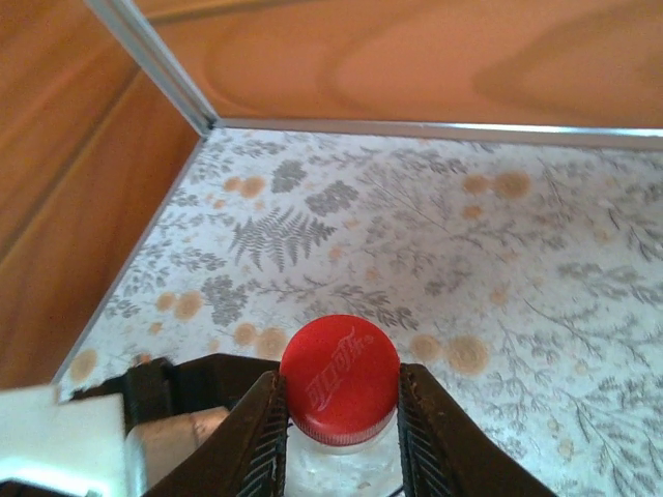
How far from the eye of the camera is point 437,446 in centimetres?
6.6

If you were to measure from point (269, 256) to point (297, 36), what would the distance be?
29.4 centimetres

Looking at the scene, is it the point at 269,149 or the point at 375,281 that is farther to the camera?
the point at 269,149

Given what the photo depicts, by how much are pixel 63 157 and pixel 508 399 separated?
2.115ft

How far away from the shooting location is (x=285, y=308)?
1.589 ft

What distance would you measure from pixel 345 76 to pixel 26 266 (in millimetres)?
518

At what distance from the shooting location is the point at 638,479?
0.302 m

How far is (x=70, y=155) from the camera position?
0.584m

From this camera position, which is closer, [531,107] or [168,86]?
[531,107]

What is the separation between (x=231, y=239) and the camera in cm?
57.0

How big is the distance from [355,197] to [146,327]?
334mm

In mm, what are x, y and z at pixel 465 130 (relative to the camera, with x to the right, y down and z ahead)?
(172, -157, 521)

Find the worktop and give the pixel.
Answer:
[466,238]

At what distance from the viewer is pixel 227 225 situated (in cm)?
58.7

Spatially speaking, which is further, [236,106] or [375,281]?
[236,106]

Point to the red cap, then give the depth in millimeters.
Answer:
(340,379), 92 millimeters

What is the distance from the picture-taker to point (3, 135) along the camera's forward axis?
510 millimetres

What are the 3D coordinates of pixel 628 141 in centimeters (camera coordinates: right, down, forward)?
(32.3, -12.1, 43.6)

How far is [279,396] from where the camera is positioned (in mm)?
88
